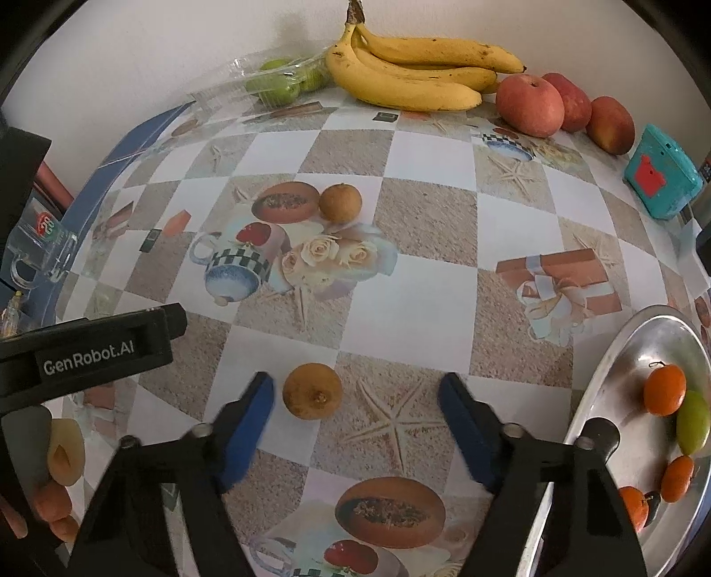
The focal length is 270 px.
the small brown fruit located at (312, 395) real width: 2.6 cm
